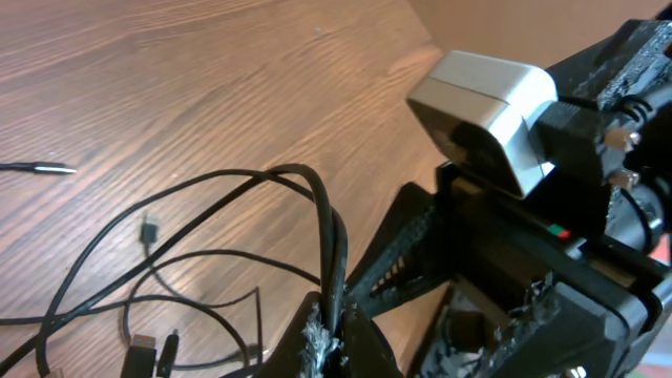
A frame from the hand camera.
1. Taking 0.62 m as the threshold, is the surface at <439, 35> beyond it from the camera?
Yes.
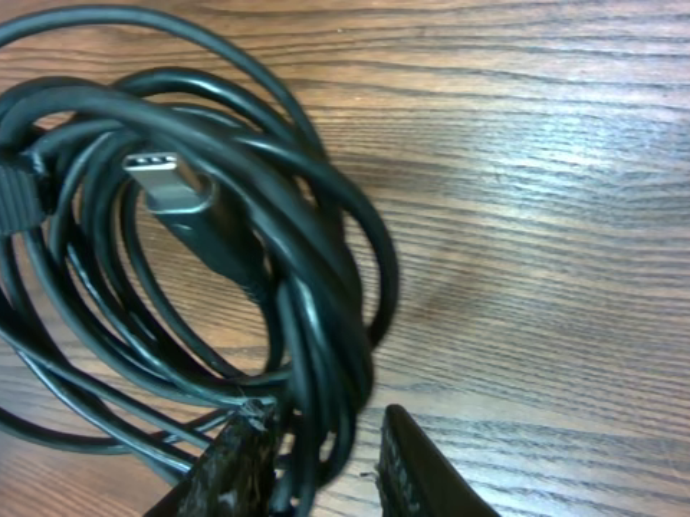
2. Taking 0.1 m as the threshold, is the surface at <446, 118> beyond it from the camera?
Yes.
